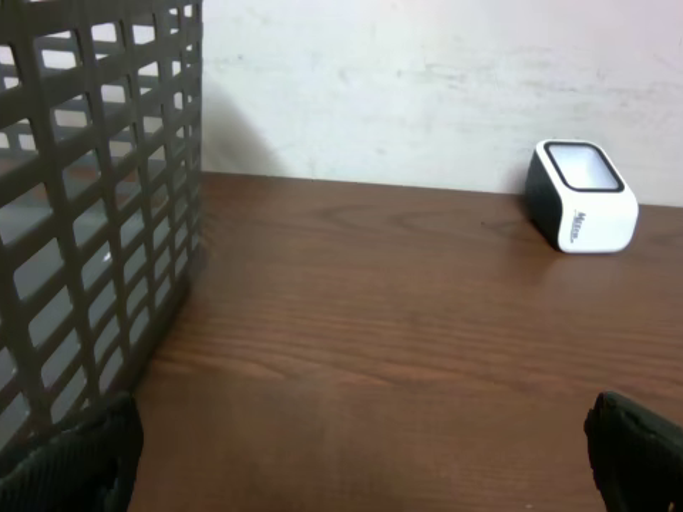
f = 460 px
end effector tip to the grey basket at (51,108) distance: 15.3 centimeters.
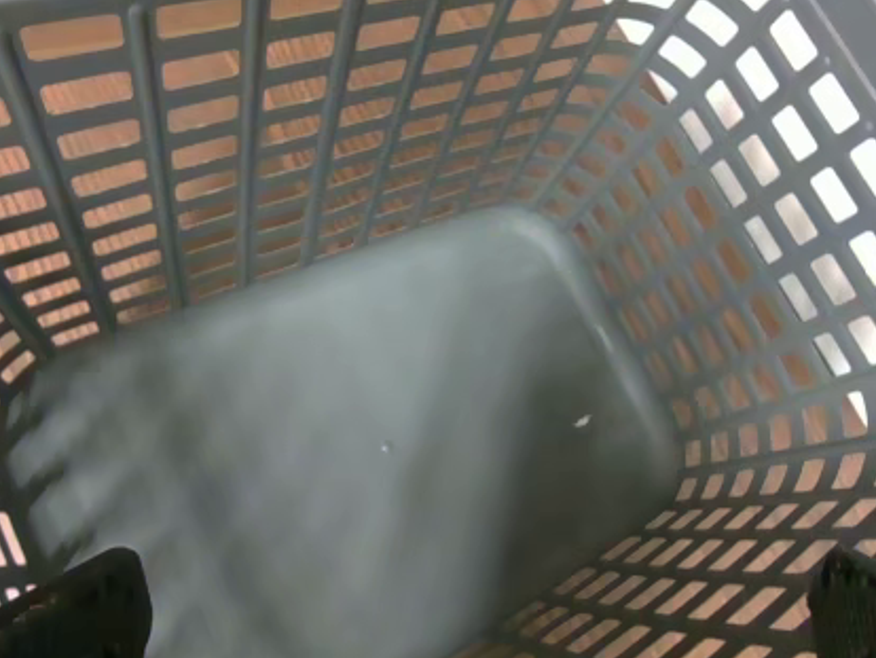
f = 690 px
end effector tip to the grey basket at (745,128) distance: 31.5 centimeters.
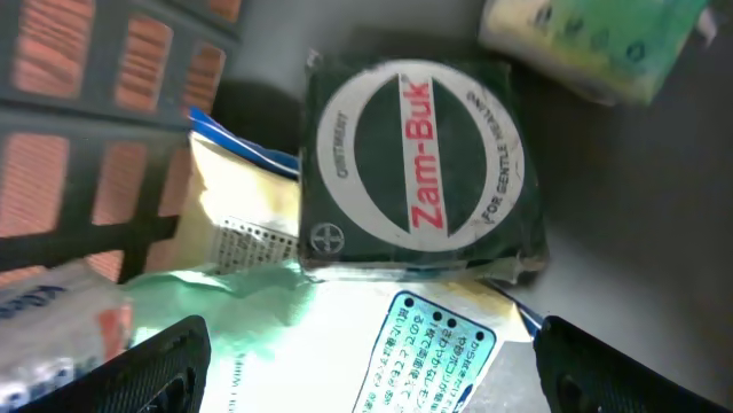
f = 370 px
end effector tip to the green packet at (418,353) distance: 3.2 centimeters.
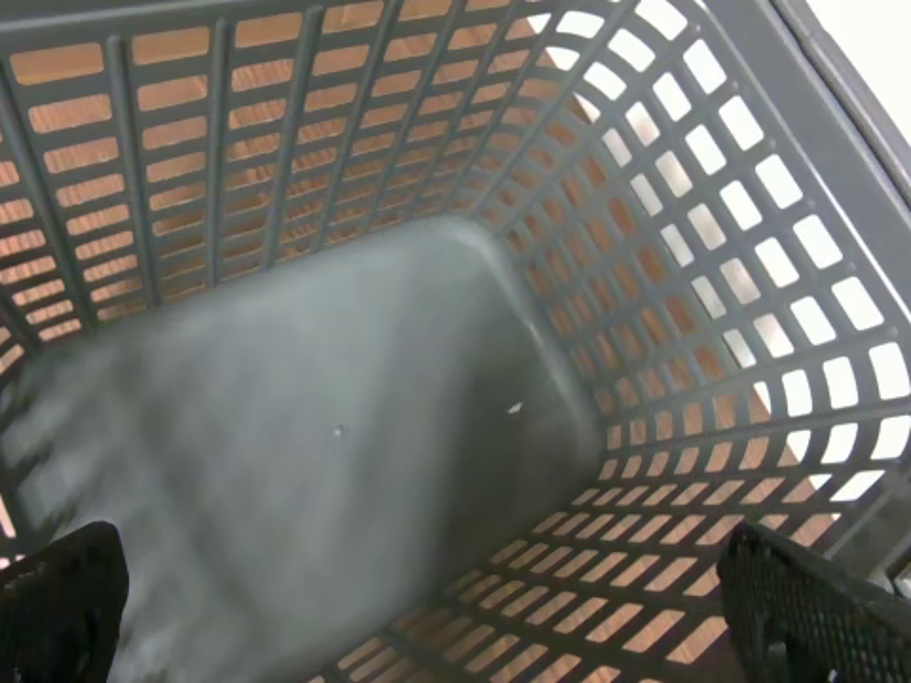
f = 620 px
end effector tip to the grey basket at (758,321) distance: 31.5 centimeters.
